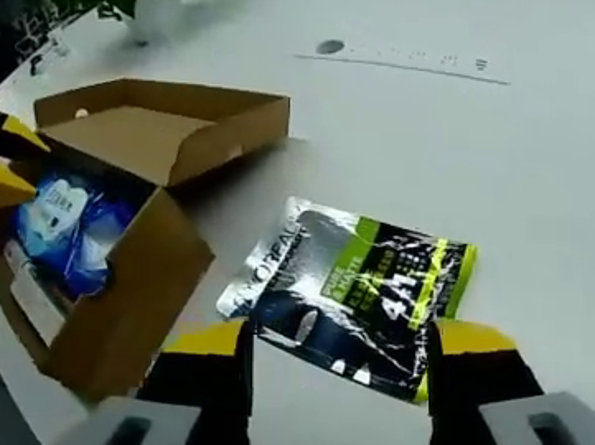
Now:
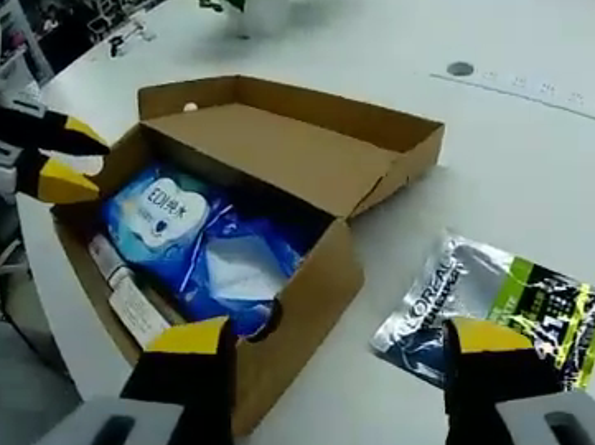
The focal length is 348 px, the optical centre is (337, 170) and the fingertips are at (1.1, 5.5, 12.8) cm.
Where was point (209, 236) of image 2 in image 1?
[86, 223]
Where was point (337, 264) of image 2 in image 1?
[168, 232]
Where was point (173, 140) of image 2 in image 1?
[60, 143]
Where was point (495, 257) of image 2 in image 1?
[340, 219]
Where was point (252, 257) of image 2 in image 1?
[110, 234]
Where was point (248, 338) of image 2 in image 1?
[87, 296]
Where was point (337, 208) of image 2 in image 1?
[158, 178]
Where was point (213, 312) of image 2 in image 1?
[81, 286]
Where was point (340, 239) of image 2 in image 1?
[164, 207]
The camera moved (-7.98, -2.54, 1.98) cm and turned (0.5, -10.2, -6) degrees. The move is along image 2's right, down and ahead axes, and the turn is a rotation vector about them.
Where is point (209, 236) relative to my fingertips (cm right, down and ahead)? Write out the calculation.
Same point in image 1: (86, 223)
Lens distortion: too large to triangulate
Depth by eye: about 26.7 cm
Right of the camera: about -10.5 cm
Down from the camera: about 5.4 cm
Offset = (right, down, depth) - fingertips = (-10.5, 5.4, 26.7) - (1.1, 5.5, 12.8) = (-11.6, -0.1, 13.9) cm
Between the fingers? no
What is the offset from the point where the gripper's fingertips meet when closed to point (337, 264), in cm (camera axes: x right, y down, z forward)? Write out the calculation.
Same point in image 1: (168, 232)
Lens distortion: too large to triangulate
Depth by eye: about 21.3 cm
Right of the camera = (x - centre x) * depth / focal length = (337 - 337) * 21.3 / 348 = 0.0 cm
Down from the camera = (y - centre y) * depth / focal length = (264 - 170) * 21.3 / 348 = 5.8 cm
Offset = (right, down, depth) - fingertips = (0.0, 5.8, 21.3) - (1.1, 5.5, 12.8) = (-1.1, 0.3, 8.5) cm
Between the fingers? no
